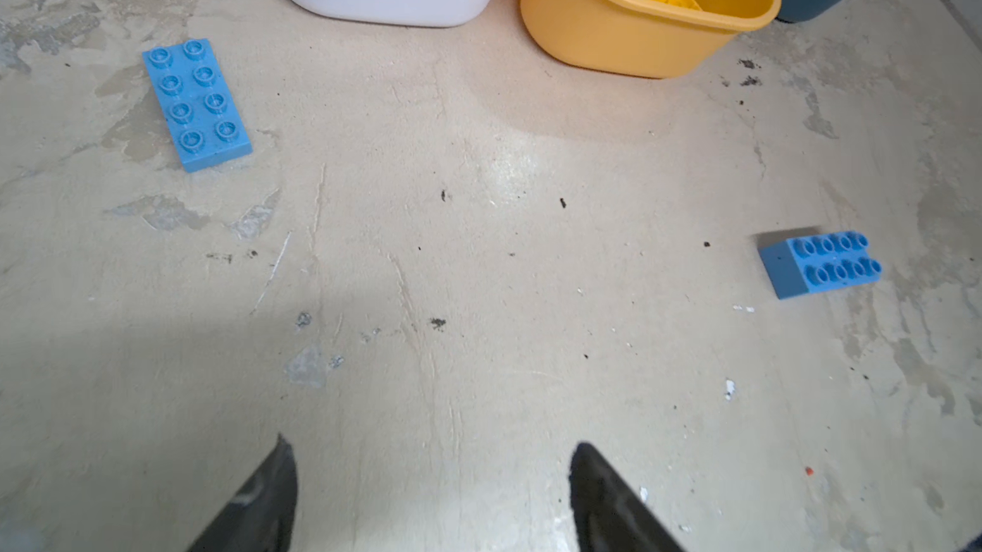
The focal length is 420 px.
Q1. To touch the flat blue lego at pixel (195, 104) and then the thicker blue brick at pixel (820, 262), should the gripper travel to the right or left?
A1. right

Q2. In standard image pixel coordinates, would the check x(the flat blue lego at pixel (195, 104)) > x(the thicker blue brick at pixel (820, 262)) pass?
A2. no

